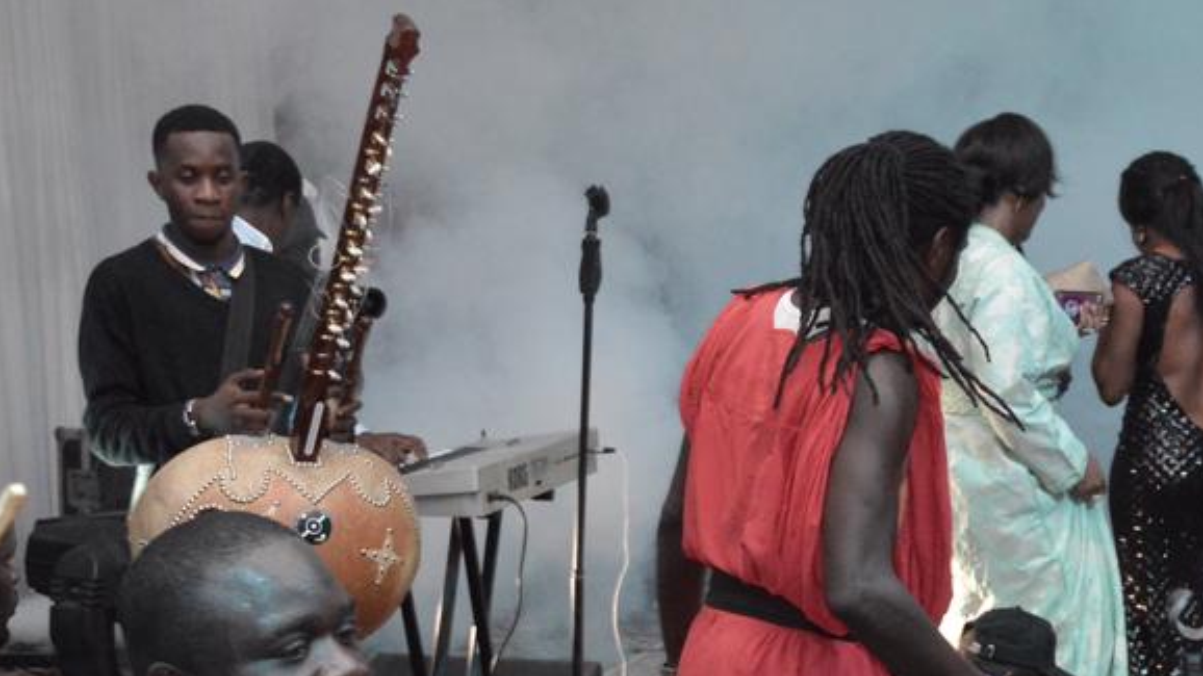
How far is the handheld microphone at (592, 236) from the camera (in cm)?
554.7
